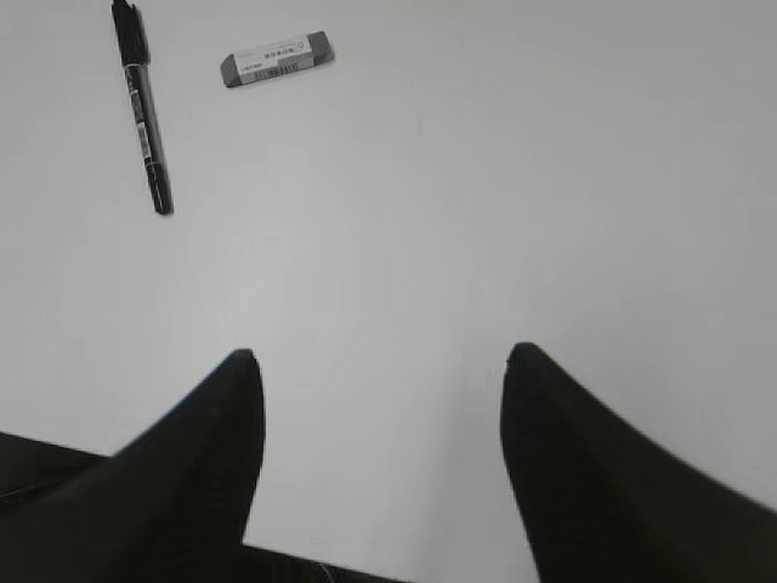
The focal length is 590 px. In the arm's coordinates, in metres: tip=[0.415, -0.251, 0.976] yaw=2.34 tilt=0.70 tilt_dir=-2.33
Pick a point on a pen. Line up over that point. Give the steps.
Pen: pixel (143, 105)
Going straight down, the gripper lands at: (393, 420)
Gap right in the picture ≈ -0.138 m
Gap up in the picture ≈ 0.175 m
Picture right, in the arm's axes = (cos(yaw), sin(yaw)) = (cos(2.34), sin(2.34)) = (-0.696, 0.718)
Picture up, in the arm's axes = (-sin(yaw), cos(yaw)) = (-0.718, -0.696)
Move = gap right · picture right + gap up · picture up = -0.138 · (-0.696, 0.718) + 0.175 · (-0.718, -0.696) = (-0.030, -0.221) m
Target = tip + move = (0.415, -0.251) + (-0.030, -0.221) = (0.385, -0.472) m
Distance to move = √((-0.030)² + (-0.221)²) = 0.223 m
Lined up to begin with (within 0.02 m)? 0.223 ≥ 0.02, so no
